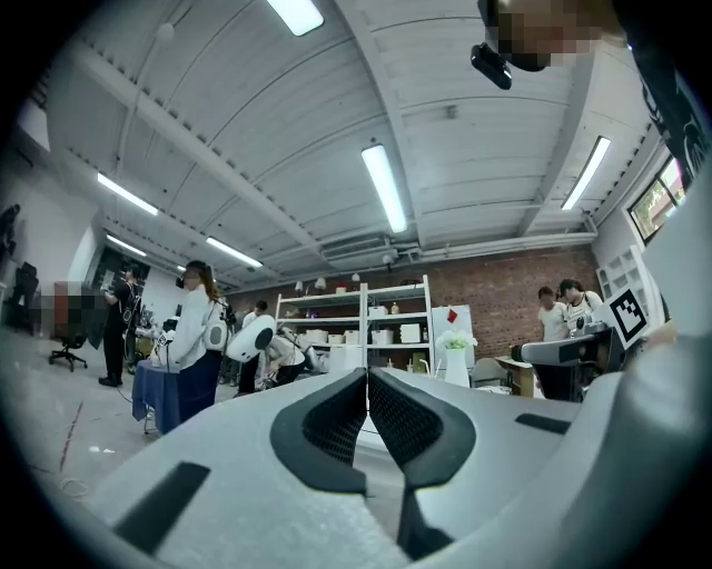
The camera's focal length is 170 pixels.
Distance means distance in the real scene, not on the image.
distance pixel (x=355, y=339) to pixel (x=348, y=283) ... 1.36 m.
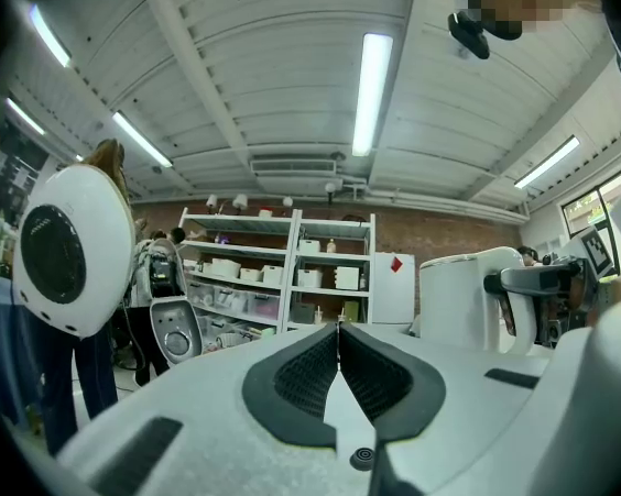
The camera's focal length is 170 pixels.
distance pixel (x=220, y=180) to pixel (x=371, y=188) ... 3.02 m.
